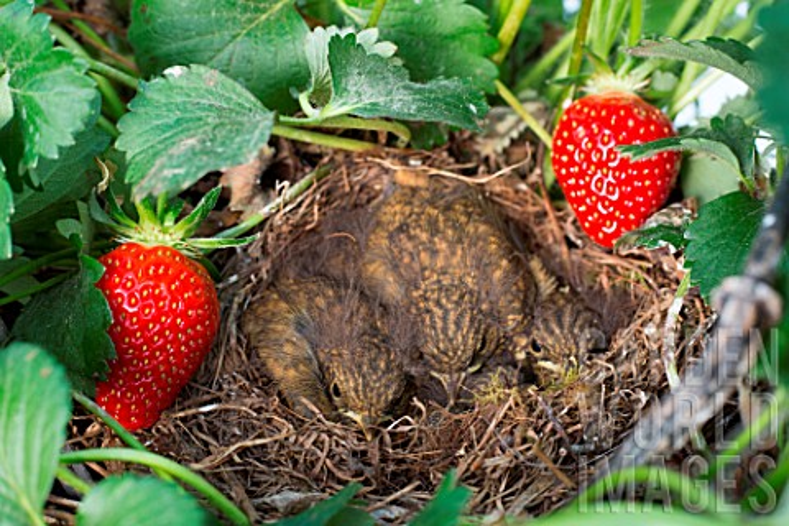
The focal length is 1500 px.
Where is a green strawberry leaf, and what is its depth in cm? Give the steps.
Pixel: (392, 89)
Endpoints: (311, 69), (484, 114)
Size in pixels = sqrt((484 - 311)**2 + (114 - 69)**2) = 179 px
True size ~ 3.8 cm
Depth = focal length * true size / size in pixels = 1500 * 3.8 / 179 = 31.8 cm
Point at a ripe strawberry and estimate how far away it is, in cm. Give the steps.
Pixel: (156, 306)
Endpoints: (142, 428), (166, 201)
Size in pixels = sqrt((166 - 142)**2 + (428 - 201)**2) = 228 px
True size ~ 5.0 cm
Depth = focal length * true size / size in pixels = 1500 * 5.0 / 228 = 32.9 cm
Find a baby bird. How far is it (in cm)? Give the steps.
Pixel: (331, 329)
Endpoints: (306, 235), (367, 436)
Size in pixels = sqrt((367 - 306)**2 + (436 - 235)**2) = 210 px
True size ~ 5.0 cm
Depth = focal length * true size / size in pixels = 1500 * 5.0 / 210 = 35.7 cm
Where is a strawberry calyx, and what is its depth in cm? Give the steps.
Pixel: (163, 222)
Endpoints: (91, 212), (253, 237)
Size in pixels = sqrt((253 - 91)**2 + (237 - 212)**2) = 164 px
True size ~ 3.7 cm
Depth = focal length * true size / size in pixels = 1500 * 3.7 / 164 = 33.8 cm
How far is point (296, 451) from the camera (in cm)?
33.4
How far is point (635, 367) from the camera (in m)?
0.34
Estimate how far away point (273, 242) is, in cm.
36.7
